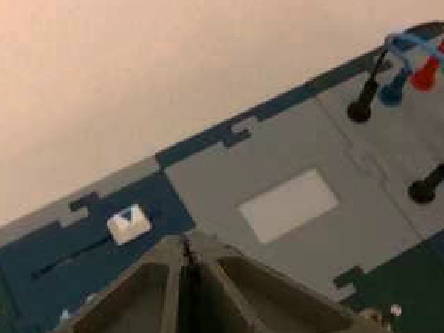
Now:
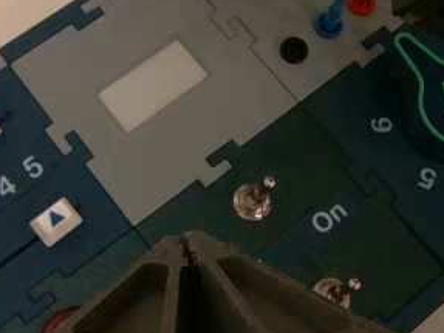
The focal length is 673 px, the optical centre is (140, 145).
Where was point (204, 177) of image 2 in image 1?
[330, 297]
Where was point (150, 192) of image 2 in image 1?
hidden
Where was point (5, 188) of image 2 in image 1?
hidden
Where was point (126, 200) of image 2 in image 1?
hidden
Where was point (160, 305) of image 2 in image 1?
on the gripper
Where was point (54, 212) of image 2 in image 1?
hidden
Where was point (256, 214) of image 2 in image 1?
out of view
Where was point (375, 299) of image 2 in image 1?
out of view
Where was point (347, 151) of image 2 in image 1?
out of view
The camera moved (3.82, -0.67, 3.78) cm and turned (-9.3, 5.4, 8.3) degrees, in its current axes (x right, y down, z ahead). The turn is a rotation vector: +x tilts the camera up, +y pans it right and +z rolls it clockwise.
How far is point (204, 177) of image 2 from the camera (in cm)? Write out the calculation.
Match in image 1: (330, 297)
Lens distortion: small
Corrected for the turn = (330, 297) rotated by (9.3, -5.4, -8.3) degrees = (271, 160)
Parallax in x = 271 − 204 = 67 px
Pixels from centre = 271 − 140 = 131 px
Depth = (focal length × move right − pixels from centre × move ahead) ÷ parallax = (673 × 3.82 − 131 × 3.78) ÷ 67 = (2570.86 − 495.18) ÷ 67 = 2075.68 ÷ 67 = 31.0 cm
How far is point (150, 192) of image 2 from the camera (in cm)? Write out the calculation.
Match in image 1: hidden, so can't triangulate
Estimated depth ≈ 30.5 cm
